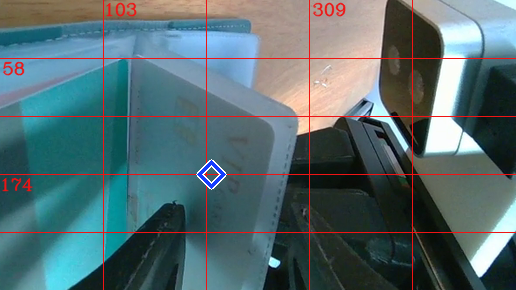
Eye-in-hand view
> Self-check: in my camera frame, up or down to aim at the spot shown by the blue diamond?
up
